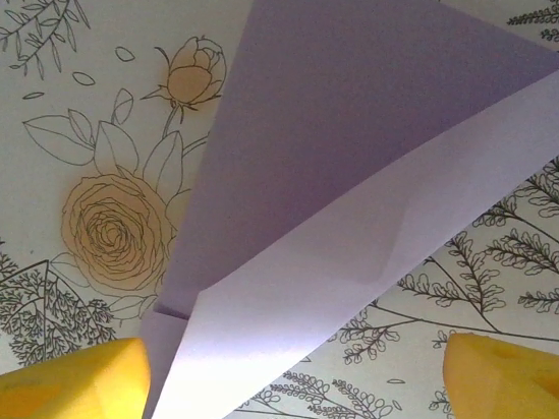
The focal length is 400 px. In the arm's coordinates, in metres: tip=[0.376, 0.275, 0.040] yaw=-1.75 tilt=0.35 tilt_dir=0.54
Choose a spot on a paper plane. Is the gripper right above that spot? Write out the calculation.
Paper plane: at (372, 165)
Where the gripper would land: (313, 316)
Offset right in the image ≈ 0.016 m
Offset up in the image ≈ 0.042 m
Image right, in the arm's axes = (cos(yaw), sin(yaw)) = (cos(-1.75), sin(-1.75)) = (-0.178, -0.984)
Image up, in the arm's axes = (-sin(yaw), cos(yaw)) = (0.984, -0.178)
Move = offset right × image right + offset up × image up = 0.016 × (-0.178, -0.984) + 0.042 × (0.984, -0.178) = (0.038, -0.023) m
New position = tip + move = (0.376, 0.275) + (0.038, -0.023) = (0.414, 0.252) m
Distance to move = √(0.038² + (-0.023)²) = 0.044 m
Lined up (within 0.02 m)? 0.044 ≥ 0.02, so no
